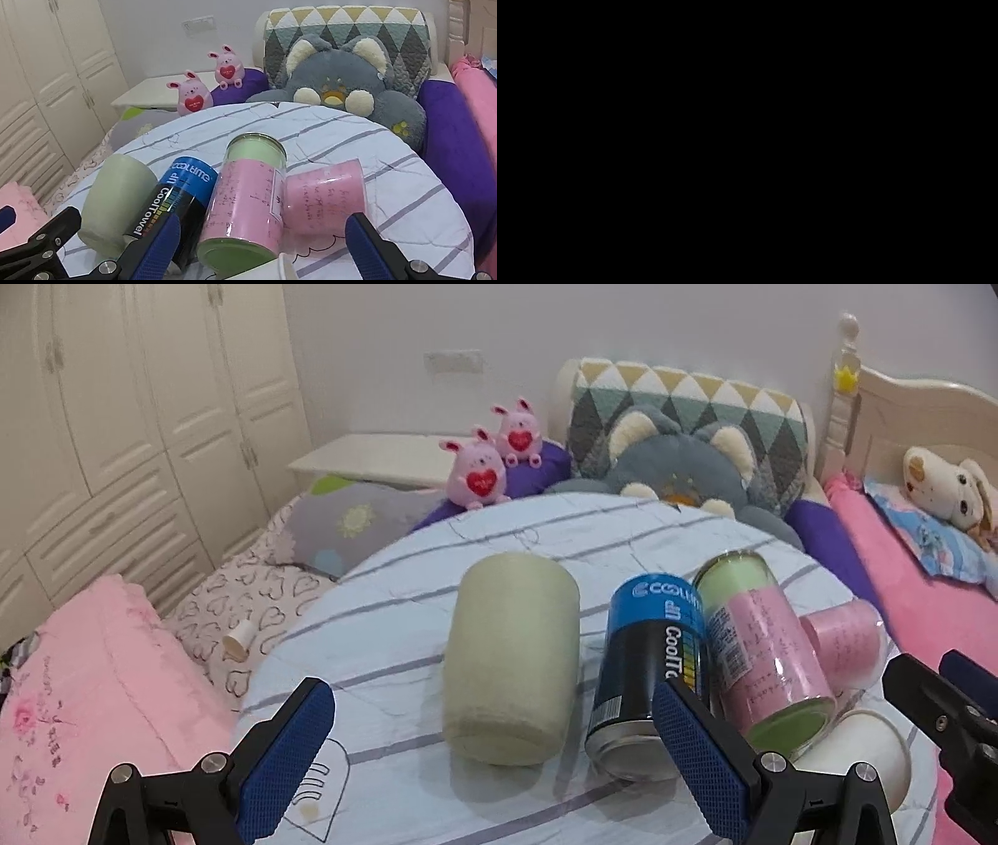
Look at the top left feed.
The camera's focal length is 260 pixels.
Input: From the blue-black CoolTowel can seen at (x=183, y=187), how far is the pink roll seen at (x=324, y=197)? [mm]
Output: Approx. 128 millimeters
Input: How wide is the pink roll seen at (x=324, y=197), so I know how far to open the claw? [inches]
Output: Approx. 2.6 inches
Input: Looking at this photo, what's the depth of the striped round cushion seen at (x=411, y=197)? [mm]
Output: Approx. 230 millimeters
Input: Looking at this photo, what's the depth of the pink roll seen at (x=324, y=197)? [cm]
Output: Approx. 19.9 centimeters
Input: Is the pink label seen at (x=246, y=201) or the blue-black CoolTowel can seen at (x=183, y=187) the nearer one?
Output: The pink label
